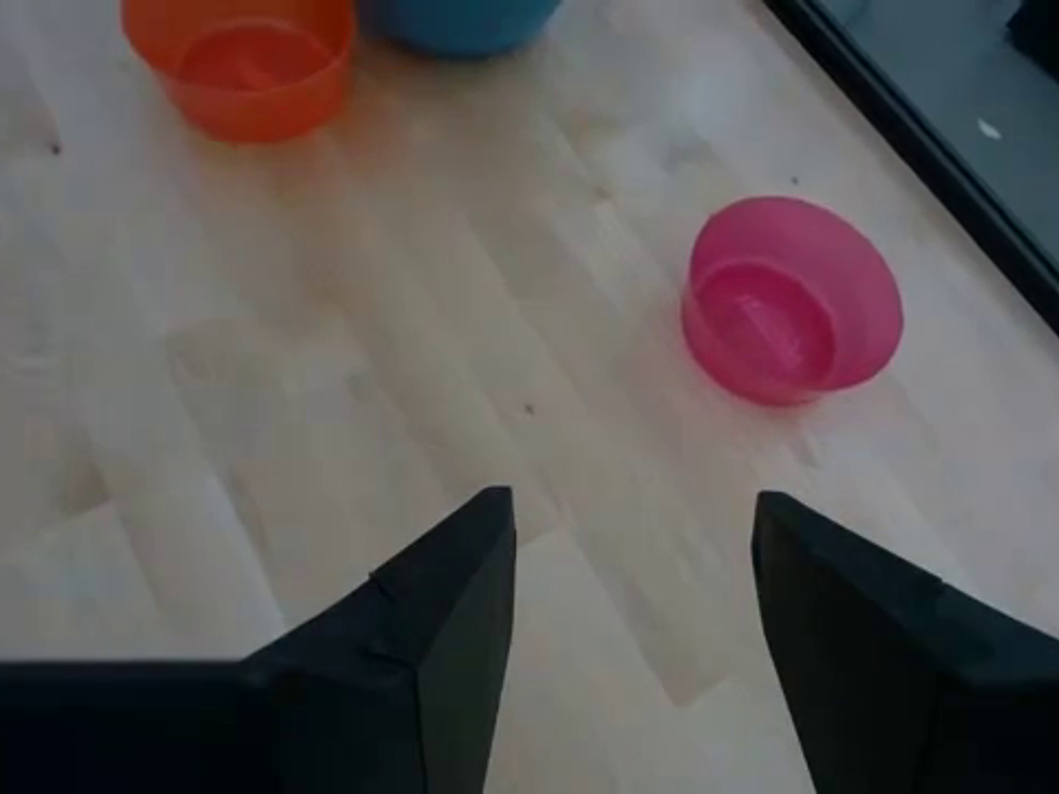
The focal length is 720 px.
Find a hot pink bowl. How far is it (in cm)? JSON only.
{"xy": [790, 301], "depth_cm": 42.4}
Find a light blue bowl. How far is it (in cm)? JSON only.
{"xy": [433, 36], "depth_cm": 42.1}
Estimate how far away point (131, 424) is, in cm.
33.3
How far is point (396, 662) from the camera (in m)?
0.058
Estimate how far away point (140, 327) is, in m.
0.352
